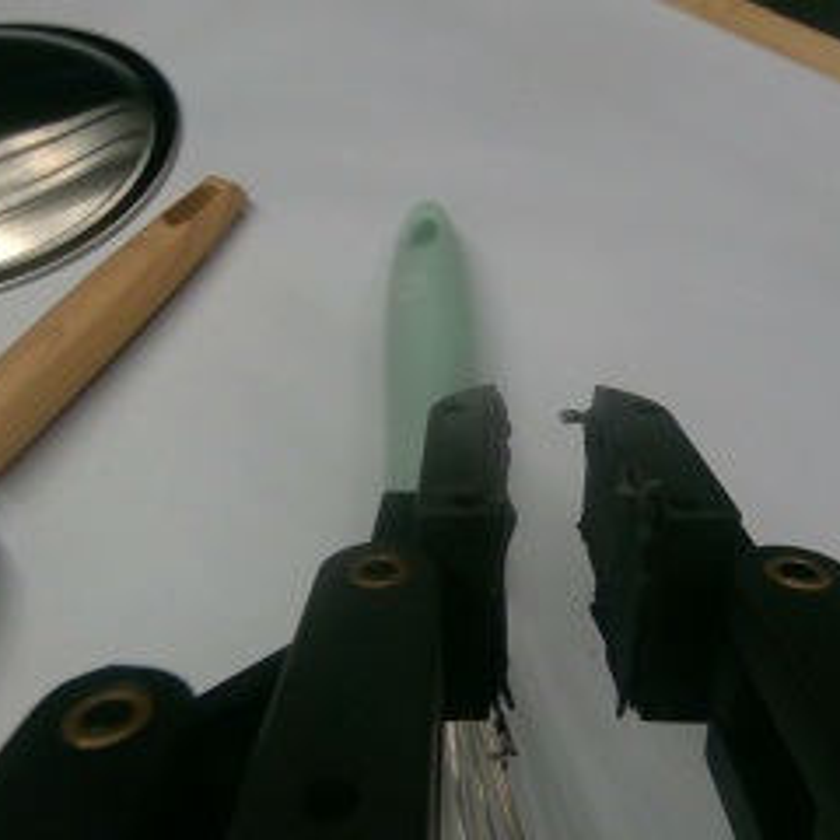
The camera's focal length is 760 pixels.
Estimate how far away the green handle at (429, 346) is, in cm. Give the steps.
True size ≈ 2.6 cm
Edges: (386, 346), (474, 346)
Apparent size = 474 - 386 = 88 px
Depth = focal length * true size / apparent size = 760 * 2.6 / 88 = 22.5 cm
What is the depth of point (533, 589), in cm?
19.5
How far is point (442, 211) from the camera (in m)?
0.26
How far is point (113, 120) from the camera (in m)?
0.27
